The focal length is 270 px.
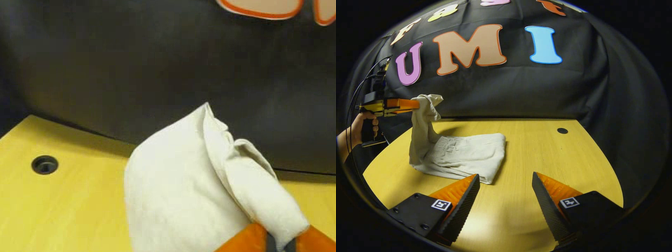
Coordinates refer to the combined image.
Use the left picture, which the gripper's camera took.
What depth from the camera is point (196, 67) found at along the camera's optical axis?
0.371m

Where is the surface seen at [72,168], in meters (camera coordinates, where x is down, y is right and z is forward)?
(0.091, -0.196, 0.493)

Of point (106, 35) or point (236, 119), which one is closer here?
point (106, 35)

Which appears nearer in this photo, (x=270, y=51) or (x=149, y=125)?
(x=270, y=51)

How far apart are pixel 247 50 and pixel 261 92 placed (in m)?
0.081

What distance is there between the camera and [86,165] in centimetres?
50.6

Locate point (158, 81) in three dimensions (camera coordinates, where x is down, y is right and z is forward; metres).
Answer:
(-0.074, -0.017, 0.396)

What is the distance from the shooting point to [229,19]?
0.315 m

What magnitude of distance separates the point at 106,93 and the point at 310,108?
34.1 centimetres

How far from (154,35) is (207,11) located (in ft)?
0.266

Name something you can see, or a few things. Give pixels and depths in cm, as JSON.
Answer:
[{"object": "trousers", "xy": [205, 181], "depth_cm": 16.4}]

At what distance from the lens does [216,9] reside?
1.011ft

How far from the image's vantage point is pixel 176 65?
372 millimetres

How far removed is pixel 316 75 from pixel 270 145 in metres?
0.173

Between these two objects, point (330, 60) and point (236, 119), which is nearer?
point (330, 60)

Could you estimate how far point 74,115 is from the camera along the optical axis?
491mm

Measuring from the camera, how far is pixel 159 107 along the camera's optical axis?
0.433m

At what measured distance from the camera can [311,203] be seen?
439 millimetres
